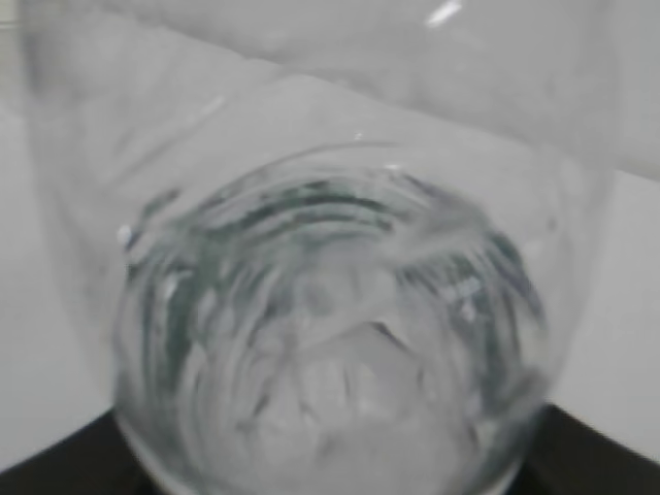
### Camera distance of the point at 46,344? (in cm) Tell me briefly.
The camera is 27.1 centimetres from the point at 46,344.

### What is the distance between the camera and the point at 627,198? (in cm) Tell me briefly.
Estimated at 40.2 centimetres.

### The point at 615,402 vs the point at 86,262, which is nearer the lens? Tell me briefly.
The point at 615,402 is closer.

